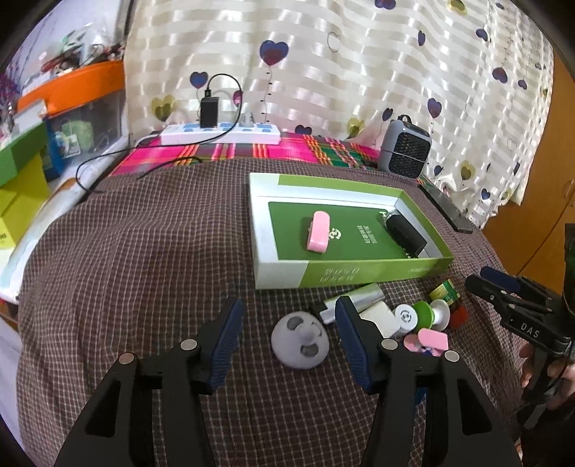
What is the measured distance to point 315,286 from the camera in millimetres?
195

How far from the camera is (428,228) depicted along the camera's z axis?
26.4 centimetres

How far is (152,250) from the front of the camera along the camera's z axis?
19.2 cm

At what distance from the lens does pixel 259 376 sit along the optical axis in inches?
5.33

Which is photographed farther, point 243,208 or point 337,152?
point 337,152

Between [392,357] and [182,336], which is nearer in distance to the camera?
[392,357]

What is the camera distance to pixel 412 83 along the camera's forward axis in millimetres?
407

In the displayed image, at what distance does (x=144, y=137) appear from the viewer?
0.38 meters

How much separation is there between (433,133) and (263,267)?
0.69 meters

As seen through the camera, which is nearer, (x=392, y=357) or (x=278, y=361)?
(x=392, y=357)

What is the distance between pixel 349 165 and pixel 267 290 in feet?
1.13

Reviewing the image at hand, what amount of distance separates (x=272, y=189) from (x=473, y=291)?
265 millimetres

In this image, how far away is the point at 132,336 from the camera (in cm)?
13.0

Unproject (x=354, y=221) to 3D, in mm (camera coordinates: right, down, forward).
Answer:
(90, -30, 281)

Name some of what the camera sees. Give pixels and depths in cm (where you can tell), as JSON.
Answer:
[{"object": "silver stick", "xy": [359, 298], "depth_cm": 18.8}, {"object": "orange-lidded bin", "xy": [72, 90]}, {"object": "green spool", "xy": [424, 316], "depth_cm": 16.8}, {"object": "white plug", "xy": [381, 318], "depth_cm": 16.6}, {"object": "grey mini fan", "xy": [406, 147], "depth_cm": 37.9}, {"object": "white power strip", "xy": [221, 128], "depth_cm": 40.4}]

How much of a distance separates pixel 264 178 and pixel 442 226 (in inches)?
13.12

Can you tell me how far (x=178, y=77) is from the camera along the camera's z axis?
1.164 ft

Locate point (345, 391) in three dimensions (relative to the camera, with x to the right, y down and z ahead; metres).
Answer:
(0.044, 0.111, 0.135)
